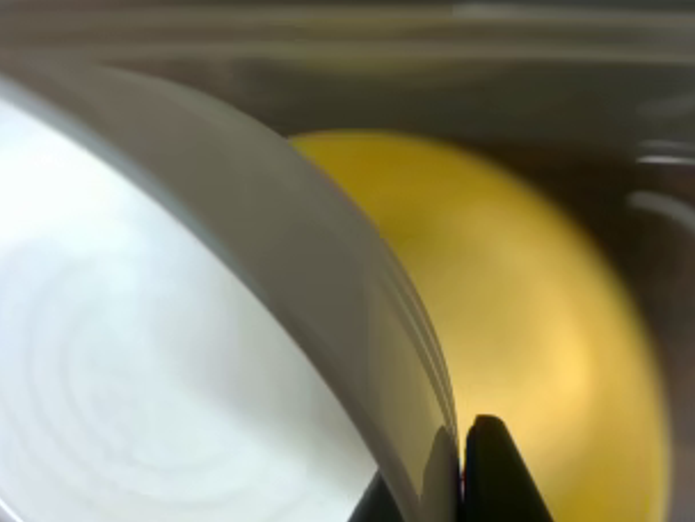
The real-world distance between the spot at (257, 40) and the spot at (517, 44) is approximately 71 mm.
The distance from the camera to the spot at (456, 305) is 170 mm.
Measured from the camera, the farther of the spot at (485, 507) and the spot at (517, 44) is the spot at (517, 44).
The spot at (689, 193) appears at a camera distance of 168 mm.
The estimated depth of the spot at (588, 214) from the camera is 176 mm.
